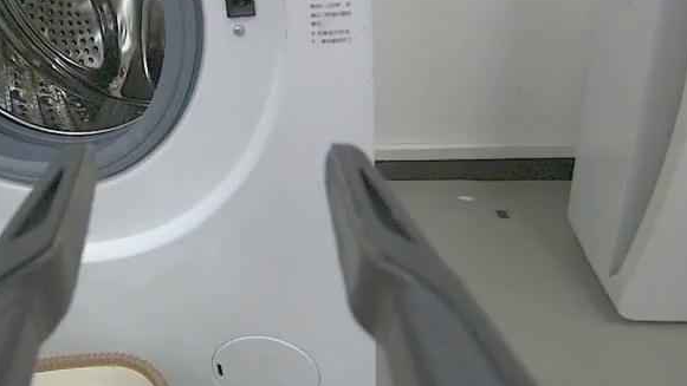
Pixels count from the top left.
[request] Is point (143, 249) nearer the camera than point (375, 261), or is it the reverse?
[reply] Point (375, 261)
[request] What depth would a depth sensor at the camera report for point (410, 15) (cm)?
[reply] 93 cm
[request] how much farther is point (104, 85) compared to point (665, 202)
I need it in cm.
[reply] 14 cm
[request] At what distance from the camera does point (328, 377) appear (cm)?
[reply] 63 cm
